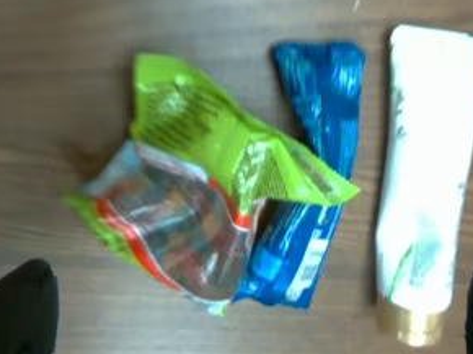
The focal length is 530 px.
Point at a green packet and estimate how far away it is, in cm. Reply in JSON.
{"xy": [193, 123], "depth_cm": 30.1}
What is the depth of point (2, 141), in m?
0.33
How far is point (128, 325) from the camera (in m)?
0.36
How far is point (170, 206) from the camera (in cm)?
33.5
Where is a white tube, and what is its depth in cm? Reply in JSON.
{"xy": [439, 57], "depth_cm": 36.5}
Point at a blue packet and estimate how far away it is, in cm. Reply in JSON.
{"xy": [320, 67], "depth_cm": 34.0}
